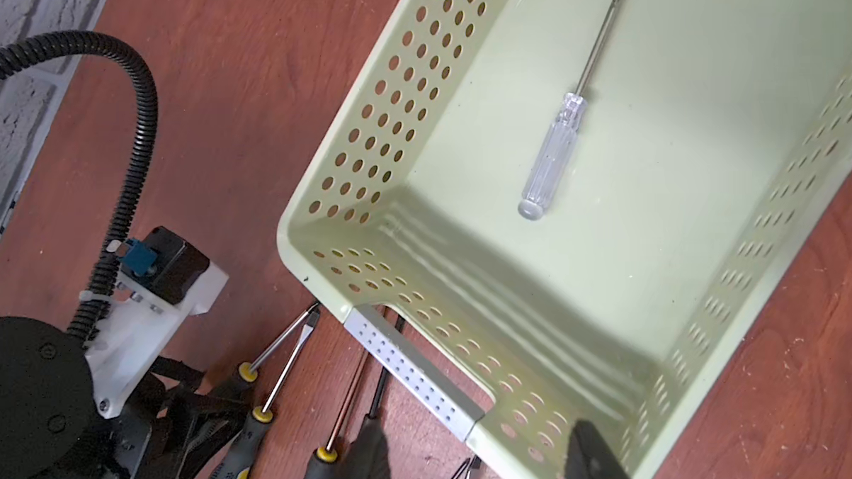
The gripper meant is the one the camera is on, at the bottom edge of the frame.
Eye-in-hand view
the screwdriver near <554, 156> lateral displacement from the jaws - Right: 0.04 m.
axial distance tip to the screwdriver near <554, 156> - 0.20 m.
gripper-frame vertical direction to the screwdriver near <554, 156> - Down.
